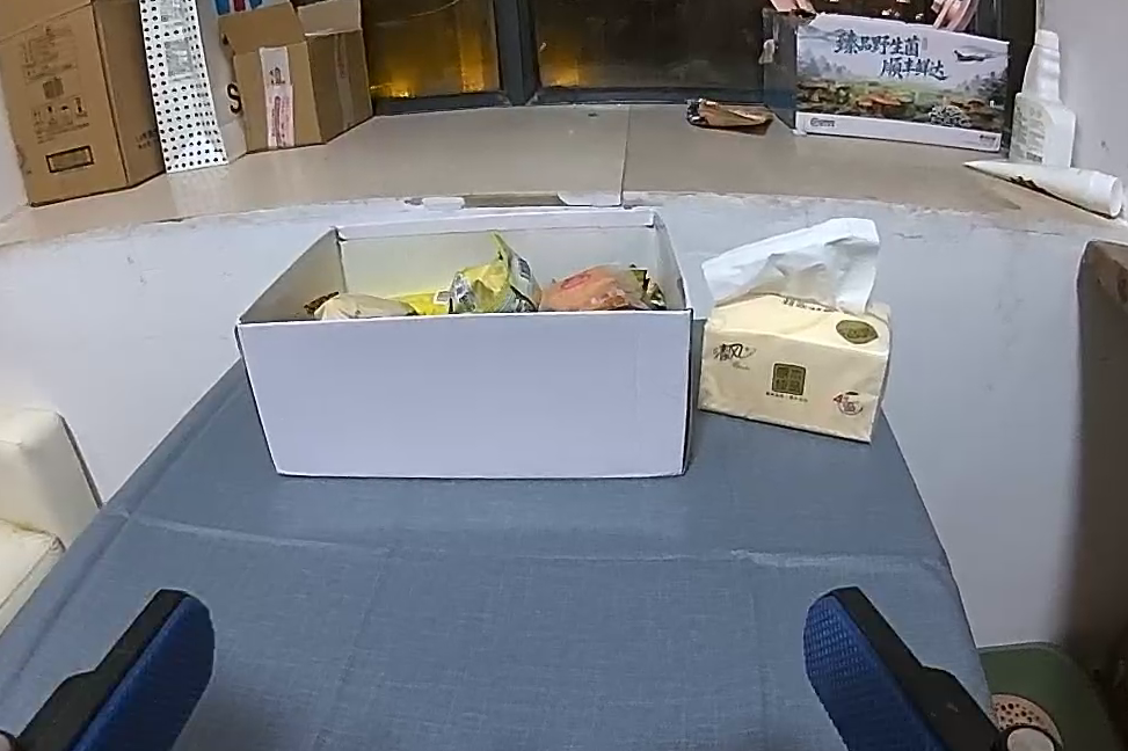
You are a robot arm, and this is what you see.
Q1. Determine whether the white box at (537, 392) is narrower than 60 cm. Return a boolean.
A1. true

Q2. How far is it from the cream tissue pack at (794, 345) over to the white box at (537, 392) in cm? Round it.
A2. Estimated: 18 cm.

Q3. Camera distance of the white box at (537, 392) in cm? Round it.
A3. Looks like 43 cm.

